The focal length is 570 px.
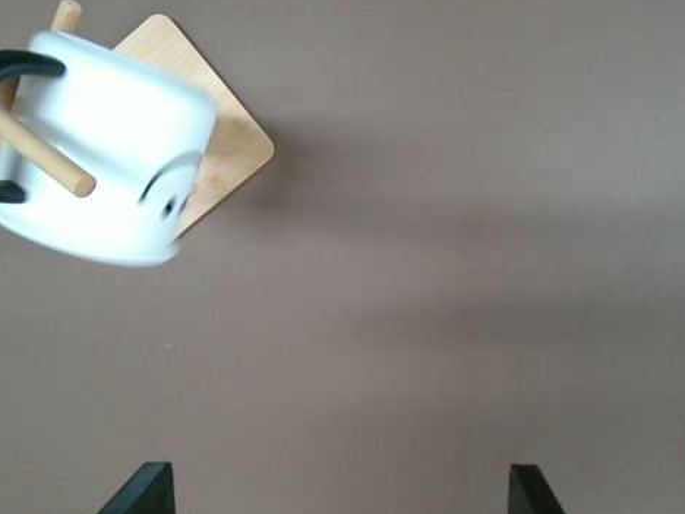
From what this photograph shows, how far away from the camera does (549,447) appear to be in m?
0.579

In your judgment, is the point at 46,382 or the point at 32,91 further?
the point at 46,382

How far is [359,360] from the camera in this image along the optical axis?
568mm

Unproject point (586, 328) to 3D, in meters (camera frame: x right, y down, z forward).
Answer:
(0.251, 0.074, 0.565)

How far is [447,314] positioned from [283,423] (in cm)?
20.0

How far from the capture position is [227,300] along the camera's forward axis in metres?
0.561

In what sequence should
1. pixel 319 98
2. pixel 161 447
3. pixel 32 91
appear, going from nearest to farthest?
pixel 32 91, pixel 319 98, pixel 161 447

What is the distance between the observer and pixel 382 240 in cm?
55.5

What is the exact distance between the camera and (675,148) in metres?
0.546

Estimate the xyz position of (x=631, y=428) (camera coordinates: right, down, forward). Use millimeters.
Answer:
(308, 183, 577)

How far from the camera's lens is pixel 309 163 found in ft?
1.796

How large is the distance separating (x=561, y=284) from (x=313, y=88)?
31.0 centimetres

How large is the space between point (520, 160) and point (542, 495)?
18.32 inches

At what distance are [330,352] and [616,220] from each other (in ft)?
1.039

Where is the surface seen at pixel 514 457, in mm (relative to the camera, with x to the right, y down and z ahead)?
(182, 212, 580)

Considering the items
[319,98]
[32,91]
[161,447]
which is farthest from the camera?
[161,447]

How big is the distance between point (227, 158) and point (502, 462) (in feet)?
1.360

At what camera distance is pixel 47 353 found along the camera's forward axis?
566 millimetres

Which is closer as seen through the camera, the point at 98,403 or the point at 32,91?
the point at 32,91

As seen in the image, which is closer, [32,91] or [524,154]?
[32,91]

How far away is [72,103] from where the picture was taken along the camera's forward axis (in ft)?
0.824

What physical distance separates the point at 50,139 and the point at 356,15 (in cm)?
35.8

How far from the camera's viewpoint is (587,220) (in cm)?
55.3
